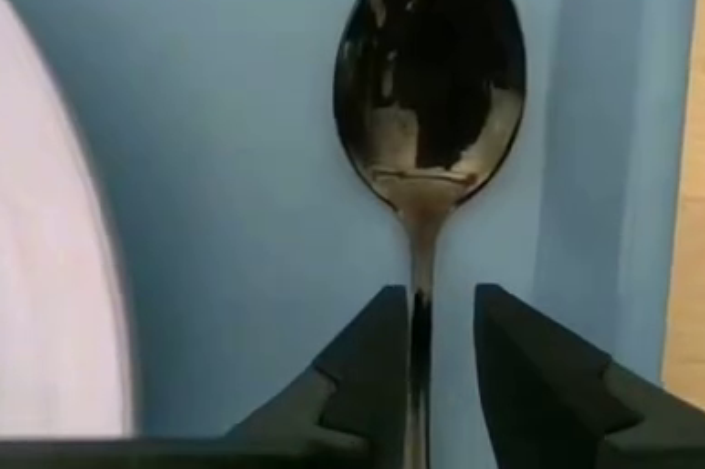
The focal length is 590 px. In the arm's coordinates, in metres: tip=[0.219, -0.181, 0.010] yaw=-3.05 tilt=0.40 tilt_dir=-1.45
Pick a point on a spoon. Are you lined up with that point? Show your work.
Spoon: at (430, 86)
Going straight down, the gripper lands at: (441, 302)
Gap right in the image ≈ -0.004 m
Gap up in the image ≈ 0.045 m
Image right, in the arm's axes = (cos(yaw), sin(yaw)) = (cos(-3.05), sin(-3.05)) = (-0.996, -0.091)
Image up, in the arm's axes = (-sin(yaw), cos(yaw)) = (0.091, -0.996)
Move = gap right · image right + gap up · image up = -0.004 · (-0.996, -0.091) + 0.045 · (0.091, -0.996) = (0.008, -0.044) m
New position = tip + move = (0.219, -0.181) + (0.008, -0.044) = (0.227, -0.225) m
Length of the move = √(0.008² + (-0.044)²) = 0.045 m
Lined up (within 0.02 m)? 0.045 ≥ 0.02, so no
